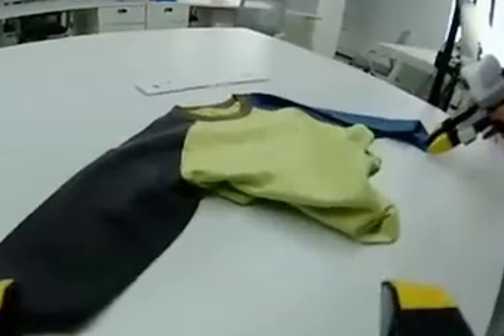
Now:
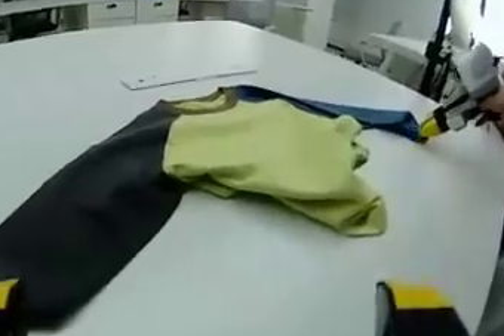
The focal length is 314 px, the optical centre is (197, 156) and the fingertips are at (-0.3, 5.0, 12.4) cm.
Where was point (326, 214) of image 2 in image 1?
[341, 222]
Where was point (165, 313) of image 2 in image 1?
[183, 318]
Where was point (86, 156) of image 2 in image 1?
[103, 159]
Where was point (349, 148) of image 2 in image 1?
[363, 157]
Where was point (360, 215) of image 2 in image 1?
[374, 223]
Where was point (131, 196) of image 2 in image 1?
[150, 201]
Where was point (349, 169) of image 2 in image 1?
[363, 177]
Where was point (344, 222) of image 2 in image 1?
[359, 230]
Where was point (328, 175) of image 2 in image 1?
[343, 183]
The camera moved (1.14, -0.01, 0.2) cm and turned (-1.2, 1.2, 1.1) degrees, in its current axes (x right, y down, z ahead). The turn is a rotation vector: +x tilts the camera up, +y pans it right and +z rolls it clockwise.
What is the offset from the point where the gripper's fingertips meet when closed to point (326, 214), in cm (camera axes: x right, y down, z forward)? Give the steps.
Same point in image 1: (341, 222)
Lens distortion: too large to triangulate
Depth by eye: about 27.2 cm
Right of the camera: about 12.1 cm
Down from the camera: about 5.4 cm
Offset = (right, down, depth) - fingertips = (12.1, 5.4, 27.2) - (-0.3, 5.0, 12.4) = (12.4, 0.4, 14.8) cm
Would the fingertips close on that exact spot? no
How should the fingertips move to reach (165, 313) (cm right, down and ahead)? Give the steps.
Same point in image 1: (183, 318)
Lens distortion: too large to triangulate
Depth by eye: about 19.5 cm
Right of the camera: about -2.2 cm
Down from the camera: about 10.7 cm
Offset = (right, down, depth) - fingertips = (-2.2, 10.7, 19.5) - (-0.3, 5.0, 12.4) = (-1.9, 5.7, 7.1) cm
Would the fingertips close on that exact spot? no
